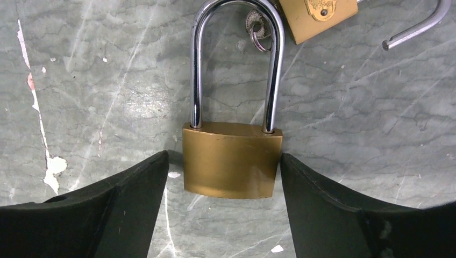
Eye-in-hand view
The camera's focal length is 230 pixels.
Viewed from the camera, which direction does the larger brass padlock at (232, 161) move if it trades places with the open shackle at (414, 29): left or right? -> Right
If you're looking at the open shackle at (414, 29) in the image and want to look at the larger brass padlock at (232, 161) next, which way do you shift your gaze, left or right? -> Left
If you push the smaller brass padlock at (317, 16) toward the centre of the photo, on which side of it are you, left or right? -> Right
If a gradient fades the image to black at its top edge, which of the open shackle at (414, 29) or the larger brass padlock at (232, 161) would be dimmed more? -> The open shackle
